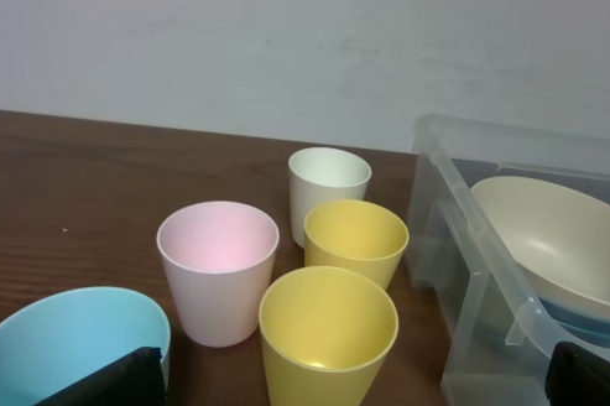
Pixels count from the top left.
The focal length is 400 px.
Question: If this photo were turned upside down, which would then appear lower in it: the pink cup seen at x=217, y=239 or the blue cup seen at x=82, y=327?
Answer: The pink cup

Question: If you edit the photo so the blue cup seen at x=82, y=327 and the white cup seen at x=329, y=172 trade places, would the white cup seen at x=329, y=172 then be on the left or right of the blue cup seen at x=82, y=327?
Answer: Left

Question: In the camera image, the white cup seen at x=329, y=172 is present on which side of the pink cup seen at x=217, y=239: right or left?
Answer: Right

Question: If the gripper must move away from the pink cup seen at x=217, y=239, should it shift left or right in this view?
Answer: Right

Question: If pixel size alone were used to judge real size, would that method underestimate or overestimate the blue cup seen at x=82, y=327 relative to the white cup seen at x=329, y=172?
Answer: Overestimate

